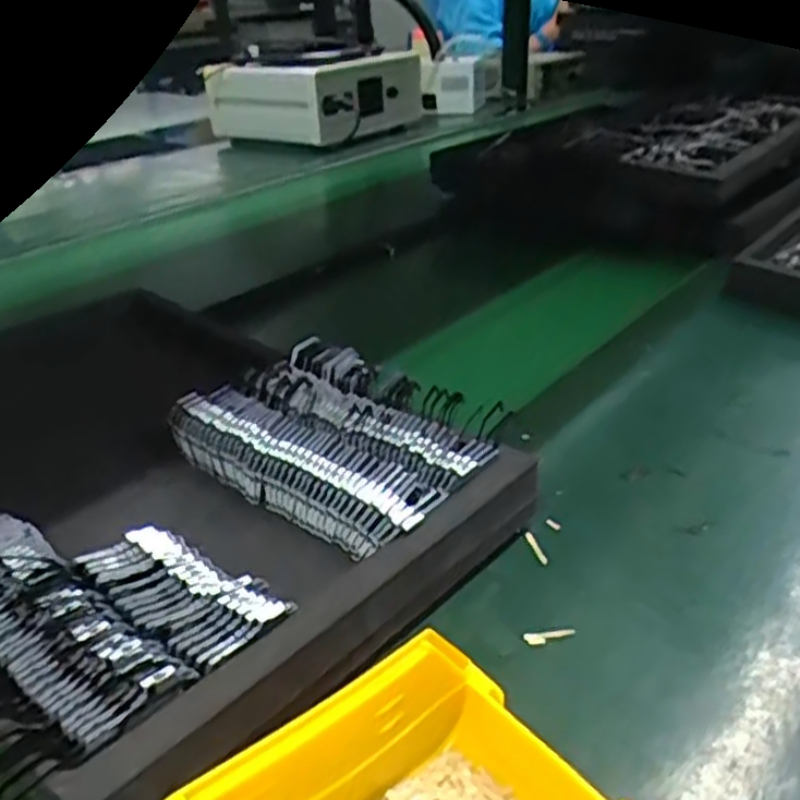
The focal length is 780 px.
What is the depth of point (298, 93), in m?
1.329
